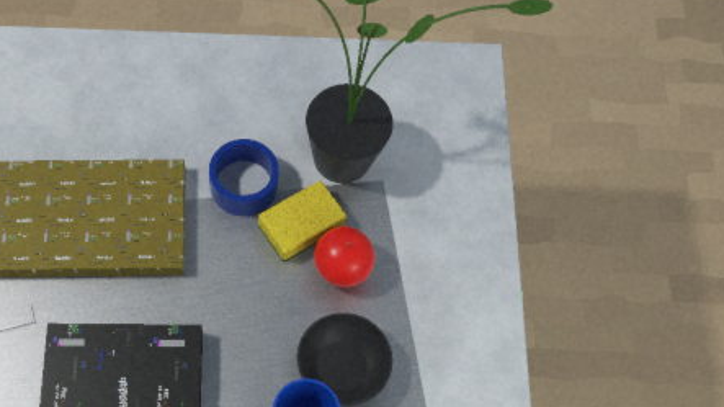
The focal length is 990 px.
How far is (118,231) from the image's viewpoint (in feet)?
4.209

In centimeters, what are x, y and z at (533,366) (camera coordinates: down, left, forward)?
(31.8, -33.0, 196.5)

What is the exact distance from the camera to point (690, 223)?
2137mm

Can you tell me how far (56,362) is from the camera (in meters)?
1.194

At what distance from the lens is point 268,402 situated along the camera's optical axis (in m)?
1.239

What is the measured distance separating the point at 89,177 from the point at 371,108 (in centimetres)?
39.0

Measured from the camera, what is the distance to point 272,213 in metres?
1.312

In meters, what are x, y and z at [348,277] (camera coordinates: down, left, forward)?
(0.094, 0.017, 1.266)

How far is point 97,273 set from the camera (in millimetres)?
1275

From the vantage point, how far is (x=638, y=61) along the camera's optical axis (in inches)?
90.46

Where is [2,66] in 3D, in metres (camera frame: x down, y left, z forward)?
(-0.200, 0.521, 1.402)

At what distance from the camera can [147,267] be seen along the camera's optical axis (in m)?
1.267

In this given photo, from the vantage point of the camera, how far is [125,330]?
1.220 meters
